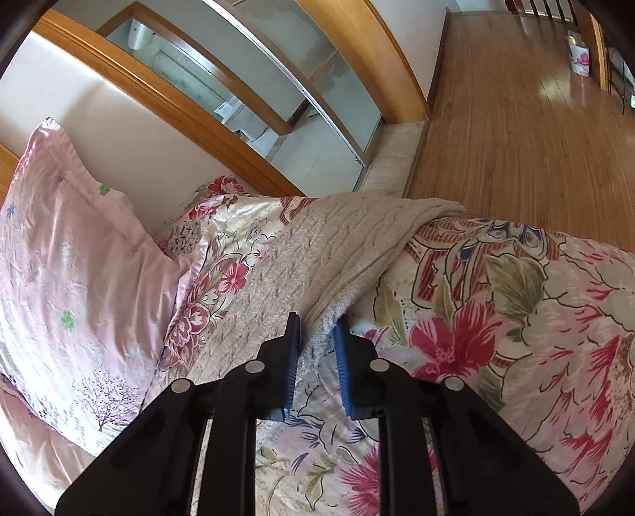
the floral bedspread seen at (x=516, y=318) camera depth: 73 mm
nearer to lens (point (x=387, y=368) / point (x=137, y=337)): Point (x=387, y=368)
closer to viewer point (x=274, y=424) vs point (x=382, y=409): Point (x=382, y=409)
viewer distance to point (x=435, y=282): 104 mm
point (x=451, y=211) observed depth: 124 mm
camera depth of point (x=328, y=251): 143 mm
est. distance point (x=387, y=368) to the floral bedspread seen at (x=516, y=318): 59 mm
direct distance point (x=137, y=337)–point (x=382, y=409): 262 mm
